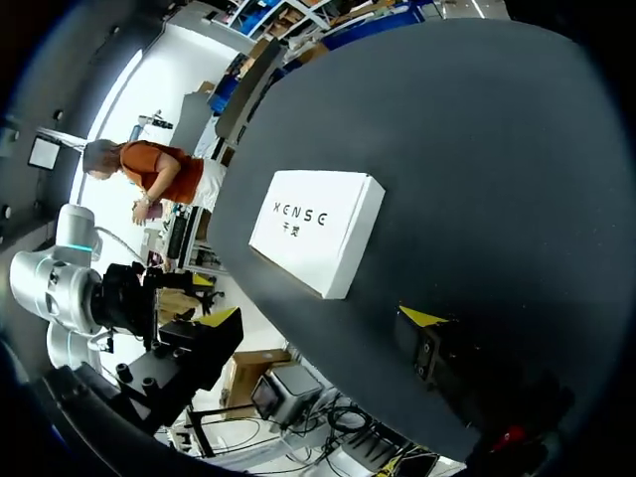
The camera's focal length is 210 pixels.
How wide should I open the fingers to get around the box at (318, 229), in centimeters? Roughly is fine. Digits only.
13

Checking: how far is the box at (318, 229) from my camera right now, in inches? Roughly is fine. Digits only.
9

